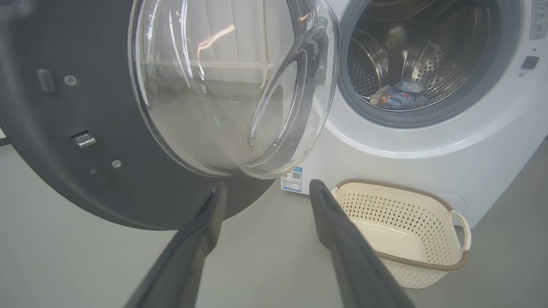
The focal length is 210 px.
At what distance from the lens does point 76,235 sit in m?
0.627

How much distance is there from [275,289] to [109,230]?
0.544 metres

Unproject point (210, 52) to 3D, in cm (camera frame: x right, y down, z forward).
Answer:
(-5.9, -9.2, 19.6)

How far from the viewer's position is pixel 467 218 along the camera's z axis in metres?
0.534

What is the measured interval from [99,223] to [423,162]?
3.158 feet

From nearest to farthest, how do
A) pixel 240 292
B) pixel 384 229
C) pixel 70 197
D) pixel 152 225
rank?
pixel 70 197
pixel 152 225
pixel 240 292
pixel 384 229

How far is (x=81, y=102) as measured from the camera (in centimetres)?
14.7

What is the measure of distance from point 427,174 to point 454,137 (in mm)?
107

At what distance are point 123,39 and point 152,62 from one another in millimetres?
25

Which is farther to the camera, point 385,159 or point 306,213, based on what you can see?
point 306,213

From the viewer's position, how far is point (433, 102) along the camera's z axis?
480mm

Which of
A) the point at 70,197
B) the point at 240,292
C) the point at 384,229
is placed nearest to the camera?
the point at 70,197

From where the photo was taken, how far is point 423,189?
53.6 centimetres

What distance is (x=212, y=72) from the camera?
7.95 inches

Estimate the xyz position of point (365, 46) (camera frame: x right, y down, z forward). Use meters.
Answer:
(0.311, -0.348, 0.696)

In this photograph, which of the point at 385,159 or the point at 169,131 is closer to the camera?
the point at 169,131

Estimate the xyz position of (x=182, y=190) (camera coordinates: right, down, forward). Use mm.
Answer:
(-107, 48, 246)

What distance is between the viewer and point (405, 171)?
52.6 cm

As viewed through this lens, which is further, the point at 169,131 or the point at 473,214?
the point at 473,214

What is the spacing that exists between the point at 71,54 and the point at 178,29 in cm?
7.9

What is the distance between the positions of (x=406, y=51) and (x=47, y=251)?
4.190 ft

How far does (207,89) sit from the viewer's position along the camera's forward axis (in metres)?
0.203

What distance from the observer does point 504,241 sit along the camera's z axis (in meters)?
0.520
